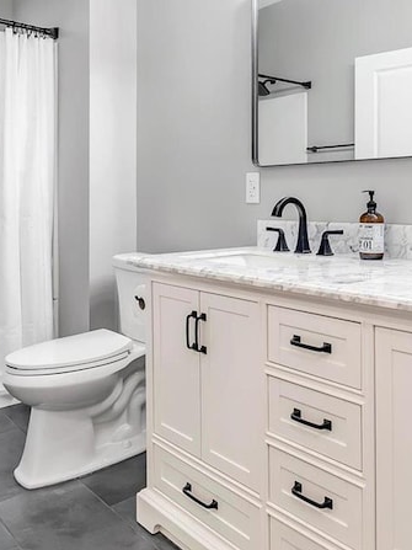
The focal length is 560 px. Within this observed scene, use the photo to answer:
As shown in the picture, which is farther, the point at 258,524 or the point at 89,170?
the point at 89,170

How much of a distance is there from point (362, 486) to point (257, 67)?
1562 mm

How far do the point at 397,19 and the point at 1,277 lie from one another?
7.31ft

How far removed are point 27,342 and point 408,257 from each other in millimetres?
2080

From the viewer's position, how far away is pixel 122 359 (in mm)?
2313

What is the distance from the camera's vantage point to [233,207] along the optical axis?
7.67 feet

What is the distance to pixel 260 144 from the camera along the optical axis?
2134mm

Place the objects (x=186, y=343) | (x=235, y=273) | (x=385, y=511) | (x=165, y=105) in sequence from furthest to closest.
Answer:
(x=165, y=105) → (x=186, y=343) → (x=235, y=273) → (x=385, y=511)

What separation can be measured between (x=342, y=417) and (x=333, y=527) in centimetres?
25

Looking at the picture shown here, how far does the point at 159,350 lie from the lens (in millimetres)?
1810

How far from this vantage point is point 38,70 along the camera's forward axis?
2.93 metres

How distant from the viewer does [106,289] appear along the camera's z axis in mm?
2948

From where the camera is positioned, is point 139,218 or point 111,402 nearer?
point 111,402

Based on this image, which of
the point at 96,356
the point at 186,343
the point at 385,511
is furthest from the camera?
the point at 96,356

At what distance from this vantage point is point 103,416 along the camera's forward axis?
8.04 ft

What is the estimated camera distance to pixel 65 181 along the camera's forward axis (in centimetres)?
304

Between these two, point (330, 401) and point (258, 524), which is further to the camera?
point (258, 524)

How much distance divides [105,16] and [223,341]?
2022 millimetres

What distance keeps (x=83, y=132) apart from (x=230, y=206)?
38.5 inches

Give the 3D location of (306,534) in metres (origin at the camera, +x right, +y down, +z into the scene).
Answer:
(0.24, 0.59, 1.33)

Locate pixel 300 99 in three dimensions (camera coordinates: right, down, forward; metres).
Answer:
(0.34, -0.64, 1.92)

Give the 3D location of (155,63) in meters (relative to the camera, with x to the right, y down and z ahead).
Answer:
(-0.25, -1.06, 2.73)

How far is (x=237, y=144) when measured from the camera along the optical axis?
2274mm
